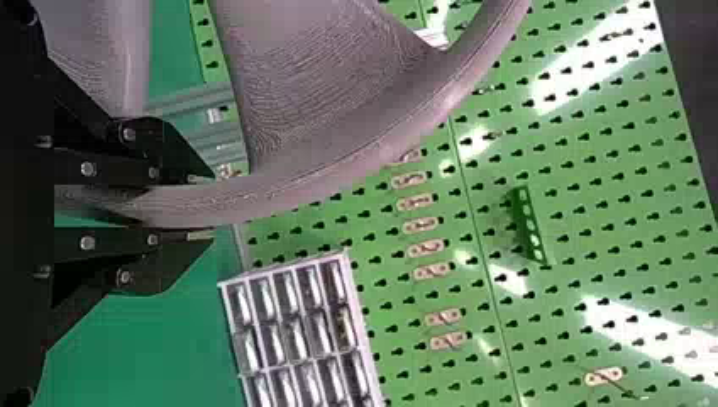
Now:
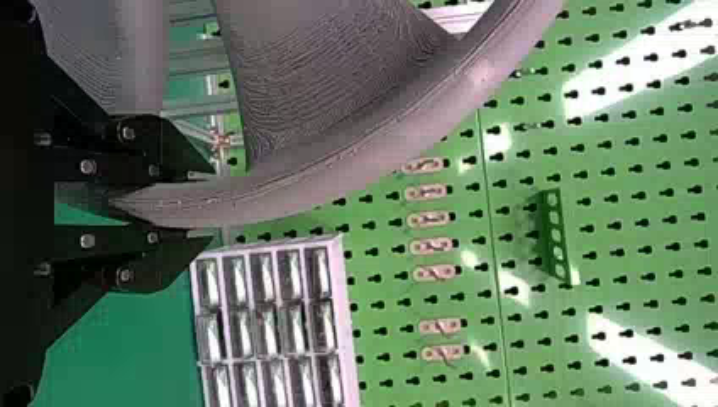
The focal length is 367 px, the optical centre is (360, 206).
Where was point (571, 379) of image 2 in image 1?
[562, 348]
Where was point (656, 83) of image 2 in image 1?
[596, 86]
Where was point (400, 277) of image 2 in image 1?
[402, 279]
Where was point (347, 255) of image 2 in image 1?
[354, 265]
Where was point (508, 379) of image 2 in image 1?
[508, 355]
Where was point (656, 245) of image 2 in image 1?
[616, 222]
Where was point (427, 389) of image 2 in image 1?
[439, 374]
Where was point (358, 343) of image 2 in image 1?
[373, 342]
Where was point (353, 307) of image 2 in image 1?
[364, 311]
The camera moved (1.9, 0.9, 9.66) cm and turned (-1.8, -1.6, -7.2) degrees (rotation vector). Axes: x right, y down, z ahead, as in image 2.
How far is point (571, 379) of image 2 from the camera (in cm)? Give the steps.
Same point in image 1: (562, 348)
Lens distortion: small
Without the rotation = (562, 348) rotated by (1.8, 1.6, 7.2) degrees = (554, 362)
Parallax in x = 554 − 571 = -17 px
Pixels from centre = 554 − 360 = 194 px
Depth = (focal length × move right − pixels from centre × move ahead) / parallax = (367 × 1.9 − 194 × 9.66) / (-17) = (697.3 − 1874.04) / (-17) = -1176.74 / (-17) = 69.2 cm
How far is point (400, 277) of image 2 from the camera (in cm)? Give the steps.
Same point in image 1: (402, 279)
Lens distortion: small
Without the rotation = (402, 279) rotated by (1.8, 1.6, 7.2) degrees = (403, 273)
Parallax in y = 273 − 277 = -4 px, too small to triangulate
Estimated depth ≈ 69.1 cm
